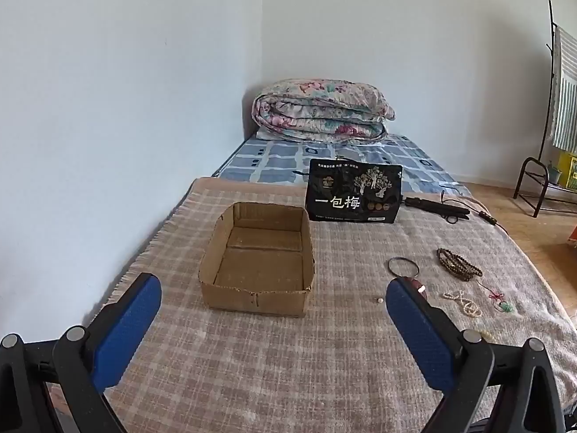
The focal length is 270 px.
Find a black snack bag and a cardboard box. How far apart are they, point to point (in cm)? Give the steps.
Black snack bag: pixel (344, 190), depth ≈ 63.3 cm
Cardboard box: pixel (256, 266), depth ≈ 49.4 cm
Gap across the image ≈ 24.9 cm
Depth gap = 63.3 - 49.4 = 13.9 cm
Distance = √(gap across the image² + depth gap²) = √(24.9² + 13.9²) = 28.5 cm
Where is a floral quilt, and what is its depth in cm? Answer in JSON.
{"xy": [293, 109], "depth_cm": 131.9}
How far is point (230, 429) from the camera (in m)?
0.228
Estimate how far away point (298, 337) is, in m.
0.361
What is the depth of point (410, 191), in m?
0.853
